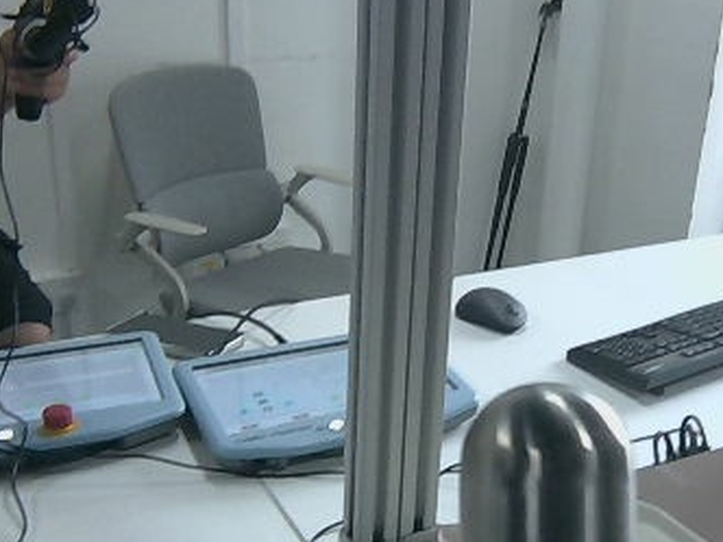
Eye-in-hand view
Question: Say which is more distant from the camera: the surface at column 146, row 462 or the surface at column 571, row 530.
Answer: surface at column 146, row 462

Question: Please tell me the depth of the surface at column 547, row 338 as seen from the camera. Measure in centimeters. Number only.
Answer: 139.2

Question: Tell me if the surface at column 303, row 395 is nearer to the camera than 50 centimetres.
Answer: No.

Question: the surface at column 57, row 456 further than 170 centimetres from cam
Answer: No.

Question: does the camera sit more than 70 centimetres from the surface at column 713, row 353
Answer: Yes.

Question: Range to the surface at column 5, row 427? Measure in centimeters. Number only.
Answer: 104.8

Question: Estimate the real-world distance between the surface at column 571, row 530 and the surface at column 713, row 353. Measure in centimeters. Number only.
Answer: 125.4

